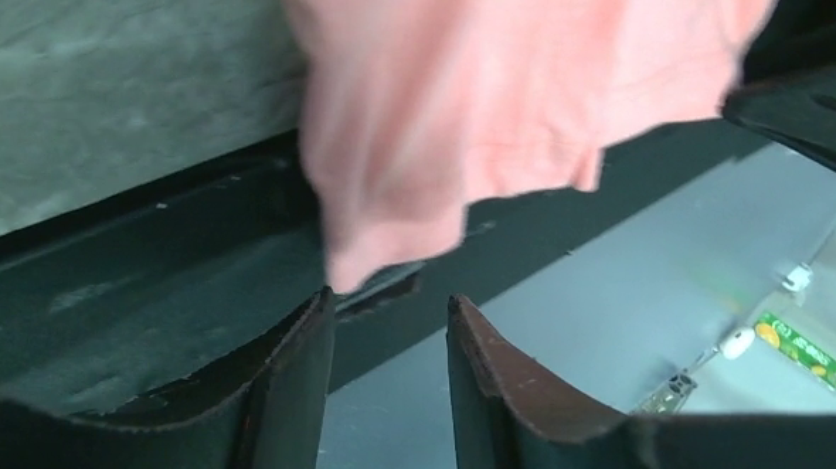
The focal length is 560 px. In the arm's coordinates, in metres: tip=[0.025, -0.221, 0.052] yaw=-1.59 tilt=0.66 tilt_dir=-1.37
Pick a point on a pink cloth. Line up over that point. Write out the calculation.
Pink cloth: pixel (490, 37)
Spot straight below the gripper: (341, 252)
Offset right in the picture: about 0.062 m
Offset up in the picture: about 0.046 m
Picture right, in the arm's axes = (cos(yaw), sin(yaw)) = (cos(-1.59), sin(-1.59)) = (-0.019, -1.000)
Picture up, in the arm's axes = (-sin(yaw), cos(yaw)) = (1.000, -0.019)
Move = offset right * picture right + offset up * picture up = 0.062 * (-0.019, -1.000) + 0.046 * (1.000, -0.019) = (0.045, -0.063) m
Goal = tip + move = (0.025, -0.221) + (0.045, -0.063) = (0.070, -0.284) m
Distance to move = sqrt(0.045^2 + (-0.063)^2) = 0.077 m
Lined up before the move (within 0.02 m)? 0.077 >= 0.02, so no
